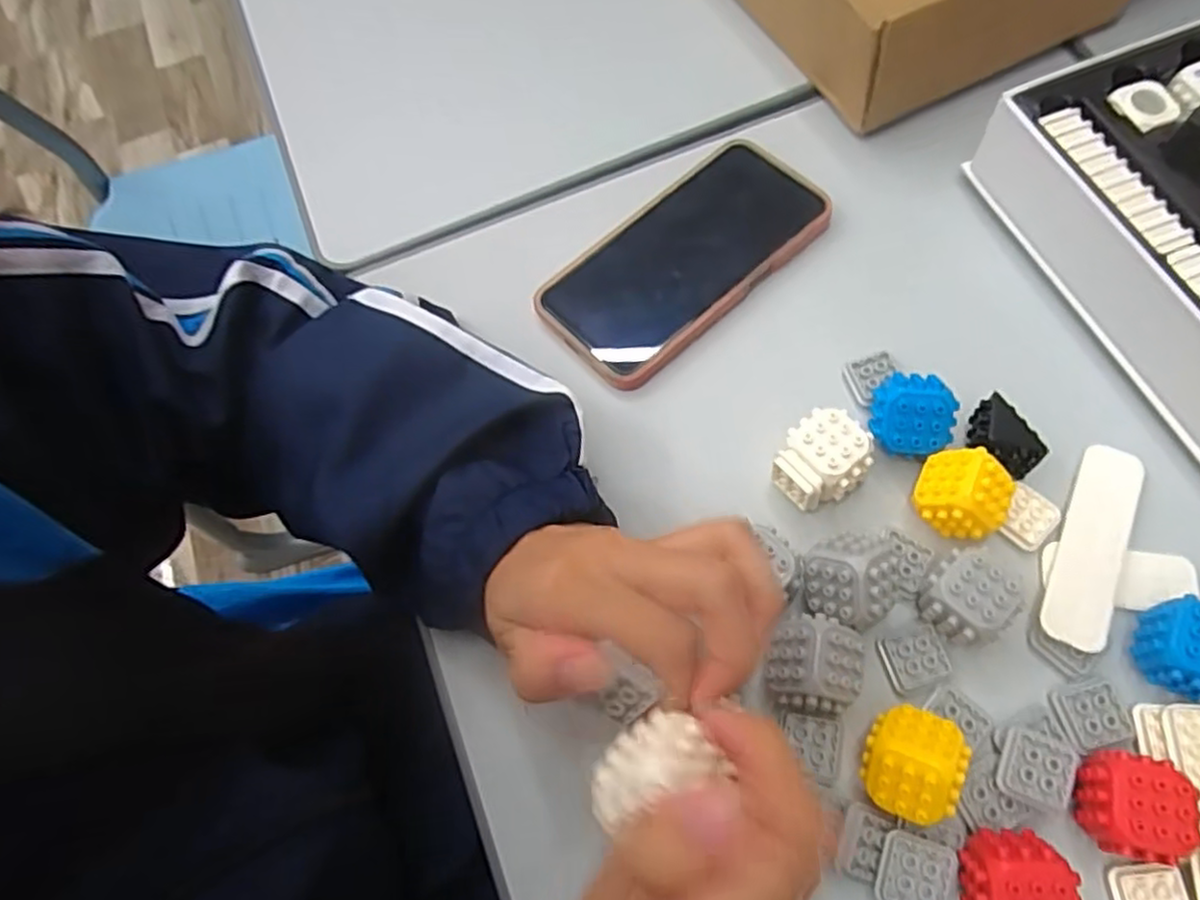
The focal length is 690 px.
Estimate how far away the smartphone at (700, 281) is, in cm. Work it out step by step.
Edges: (575, 351), (789, 169)
Physical span across the line of sight ≈ 15.7 cm
Span in the image = √((789 − 575)² + (351 − 169)²) = 281 px
Distance from the camera = focal length × physical span / span in the image = 690 × 15.7 / 281 = 38.6 cm
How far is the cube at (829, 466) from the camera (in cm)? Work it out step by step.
Edges: (785, 496), (859, 422)
Physical span across the line of sight ≈ 4.9 cm
Span in the image = √((859 − 785)² + (496 − 422)²) = 105 px
Distance from the camera = focal length × physical span / span in the image = 690 × 4.9 / 105 = 32.2 cm
